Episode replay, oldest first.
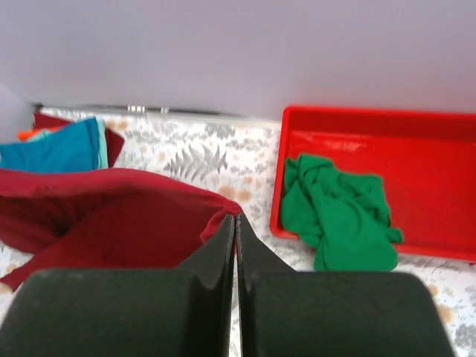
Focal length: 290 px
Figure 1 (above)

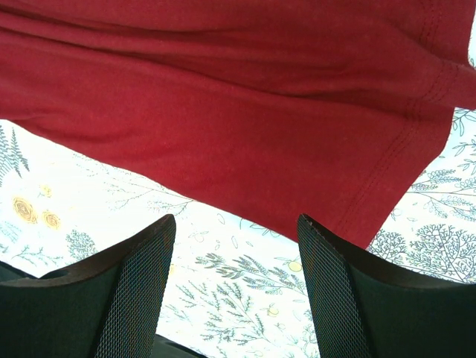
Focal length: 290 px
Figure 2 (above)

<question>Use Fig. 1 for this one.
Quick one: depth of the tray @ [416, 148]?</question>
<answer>633 mm.</answer>
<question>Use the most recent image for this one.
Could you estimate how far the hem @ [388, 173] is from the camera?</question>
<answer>190 mm.</answer>
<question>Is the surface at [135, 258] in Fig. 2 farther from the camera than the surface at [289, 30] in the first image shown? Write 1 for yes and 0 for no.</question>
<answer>0</answer>
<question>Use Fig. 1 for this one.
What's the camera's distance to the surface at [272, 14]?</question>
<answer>470 mm.</answer>
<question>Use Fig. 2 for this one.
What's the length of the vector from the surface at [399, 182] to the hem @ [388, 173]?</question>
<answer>9 mm.</answer>
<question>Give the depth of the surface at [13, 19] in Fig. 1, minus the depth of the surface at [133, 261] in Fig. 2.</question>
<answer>491 mm.</answer>
